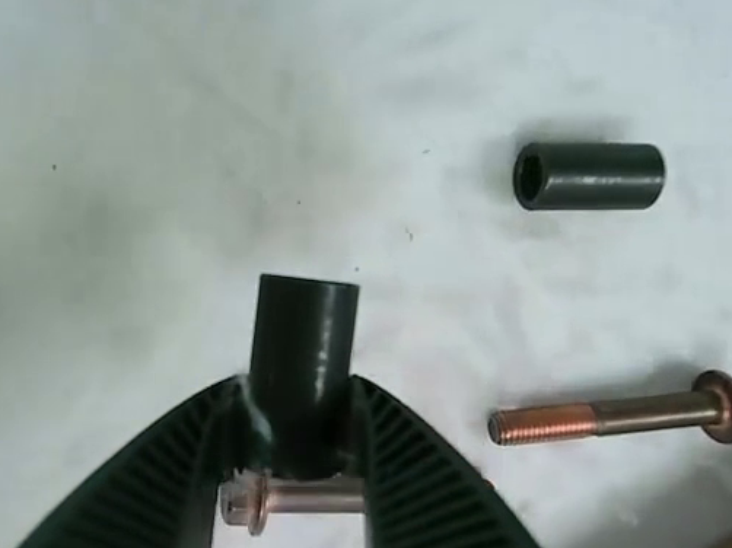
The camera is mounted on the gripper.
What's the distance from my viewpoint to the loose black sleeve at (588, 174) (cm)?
It's roughly 16.5 cm from the lens.
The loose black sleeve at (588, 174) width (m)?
Looks like 0.016 m.
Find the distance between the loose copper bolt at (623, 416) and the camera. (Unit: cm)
It's about 17.5 cm away.
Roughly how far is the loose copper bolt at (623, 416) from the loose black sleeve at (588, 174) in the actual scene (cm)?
Somewhere around 6.5 cm.
